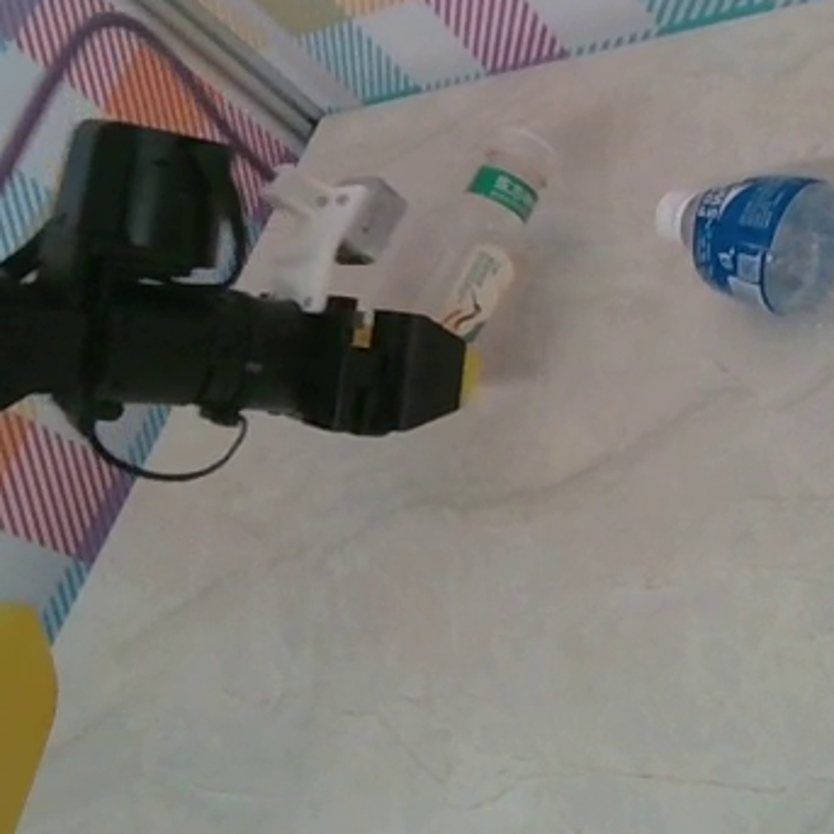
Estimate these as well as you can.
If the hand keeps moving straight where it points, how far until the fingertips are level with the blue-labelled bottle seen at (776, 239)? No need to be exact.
33 centimeters

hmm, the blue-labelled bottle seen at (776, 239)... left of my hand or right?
right

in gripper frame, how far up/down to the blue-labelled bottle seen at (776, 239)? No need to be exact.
down 10 centimeters

